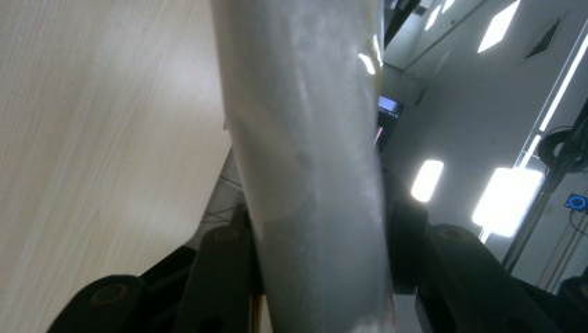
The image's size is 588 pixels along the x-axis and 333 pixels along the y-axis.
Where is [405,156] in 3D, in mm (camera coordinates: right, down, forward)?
(1413, -130, 3795)

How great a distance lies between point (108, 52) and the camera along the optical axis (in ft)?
0.671

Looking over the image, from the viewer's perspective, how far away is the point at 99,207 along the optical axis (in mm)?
273

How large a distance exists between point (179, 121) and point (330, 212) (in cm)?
32.5

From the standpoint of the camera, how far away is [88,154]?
228 mm

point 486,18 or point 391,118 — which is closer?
point 486,18

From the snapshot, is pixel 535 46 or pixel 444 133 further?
pixel 444 133

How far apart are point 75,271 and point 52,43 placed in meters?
0.213

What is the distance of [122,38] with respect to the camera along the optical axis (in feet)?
0.693

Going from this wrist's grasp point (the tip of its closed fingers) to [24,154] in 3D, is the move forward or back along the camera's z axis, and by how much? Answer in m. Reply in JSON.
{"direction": "forward", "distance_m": 0.064}

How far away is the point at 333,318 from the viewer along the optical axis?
0.069 metres

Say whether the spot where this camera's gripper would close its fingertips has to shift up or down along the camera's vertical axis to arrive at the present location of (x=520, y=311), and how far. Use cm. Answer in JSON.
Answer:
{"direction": "down", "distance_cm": 1.9}

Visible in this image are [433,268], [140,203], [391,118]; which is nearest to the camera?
[433,268]

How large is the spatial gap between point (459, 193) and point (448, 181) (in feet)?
0.680

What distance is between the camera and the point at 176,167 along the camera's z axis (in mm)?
406

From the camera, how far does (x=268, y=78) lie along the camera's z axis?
0.065 meters

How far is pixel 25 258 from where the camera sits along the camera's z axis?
213 millimetres

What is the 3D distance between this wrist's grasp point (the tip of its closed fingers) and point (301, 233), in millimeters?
45

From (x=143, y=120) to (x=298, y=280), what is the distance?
0.865 ft

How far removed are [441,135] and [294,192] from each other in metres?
3.669

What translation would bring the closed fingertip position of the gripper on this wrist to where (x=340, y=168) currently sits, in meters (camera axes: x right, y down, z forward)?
(0.002, -0.006, -0.045)

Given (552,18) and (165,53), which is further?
(552,18)

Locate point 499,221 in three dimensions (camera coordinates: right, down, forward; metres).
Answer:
(1.681, 0.447, 2.437)

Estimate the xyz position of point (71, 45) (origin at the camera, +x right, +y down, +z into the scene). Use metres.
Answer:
(-0.130, -0.071, 0.175)

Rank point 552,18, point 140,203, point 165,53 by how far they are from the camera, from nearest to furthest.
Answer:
point 165,53, point 140,203, point 552,18

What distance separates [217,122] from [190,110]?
11.5 centimetres

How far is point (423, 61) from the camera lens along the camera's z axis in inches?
162.22
